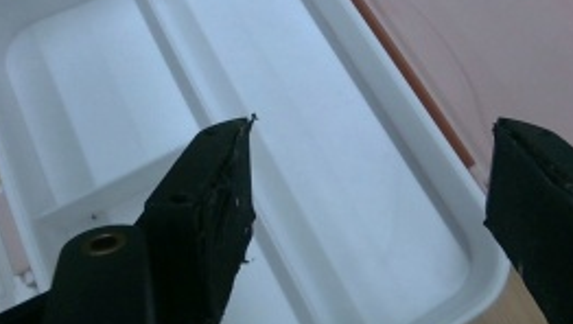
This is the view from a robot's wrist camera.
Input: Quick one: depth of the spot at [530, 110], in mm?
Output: Roughly 240 mm
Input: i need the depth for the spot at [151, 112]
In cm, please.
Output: Roughly 22.7 cm
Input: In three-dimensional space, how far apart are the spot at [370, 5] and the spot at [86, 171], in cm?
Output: Roughly 15.4 cm
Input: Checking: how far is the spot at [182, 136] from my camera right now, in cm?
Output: Roughly 22.4 cm
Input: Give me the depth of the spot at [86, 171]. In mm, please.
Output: Roughly 218 mm
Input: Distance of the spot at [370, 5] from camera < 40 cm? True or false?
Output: True
